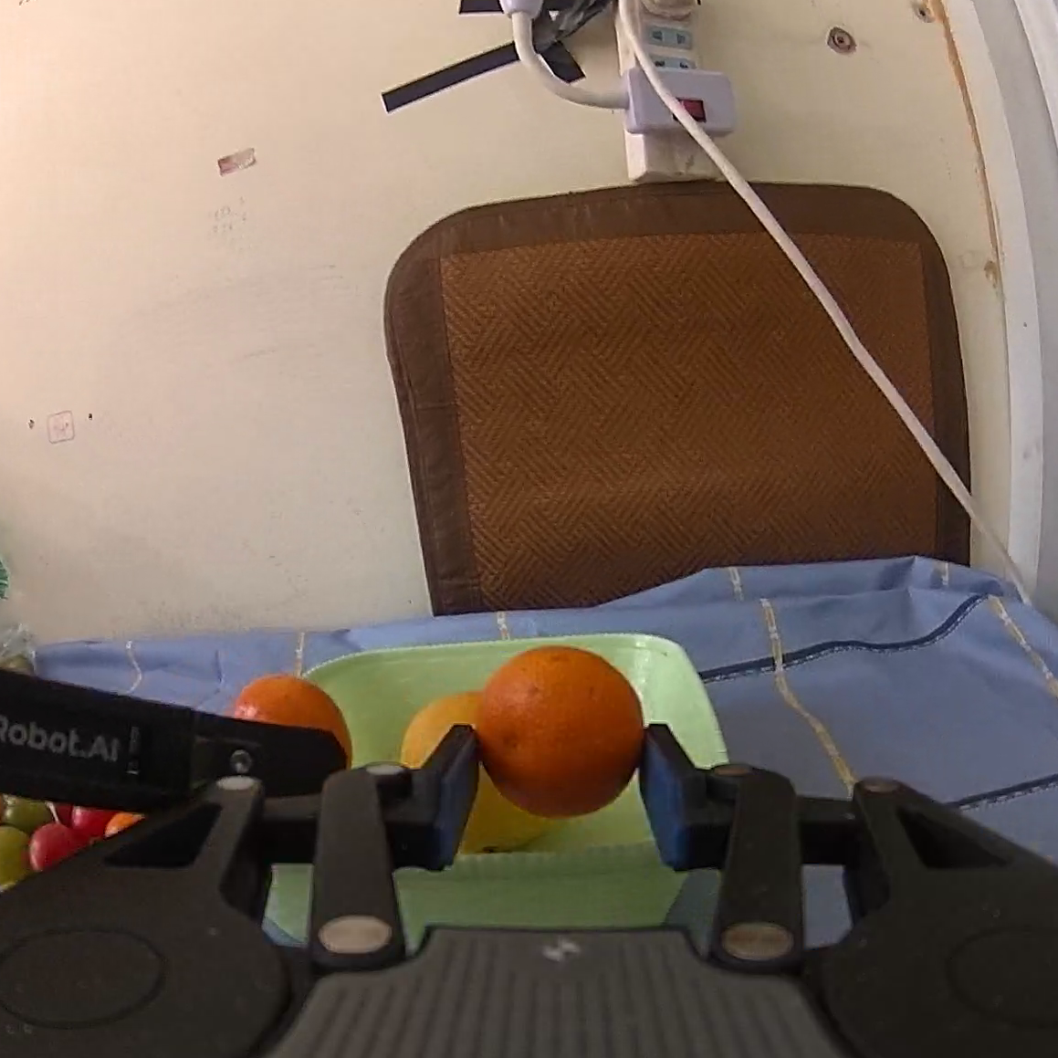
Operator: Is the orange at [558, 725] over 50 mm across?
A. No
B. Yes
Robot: A
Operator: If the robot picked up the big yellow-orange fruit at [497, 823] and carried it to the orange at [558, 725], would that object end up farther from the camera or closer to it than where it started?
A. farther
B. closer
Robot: B
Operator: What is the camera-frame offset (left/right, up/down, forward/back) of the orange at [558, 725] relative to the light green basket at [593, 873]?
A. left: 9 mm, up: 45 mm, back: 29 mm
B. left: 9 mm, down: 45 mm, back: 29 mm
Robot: A
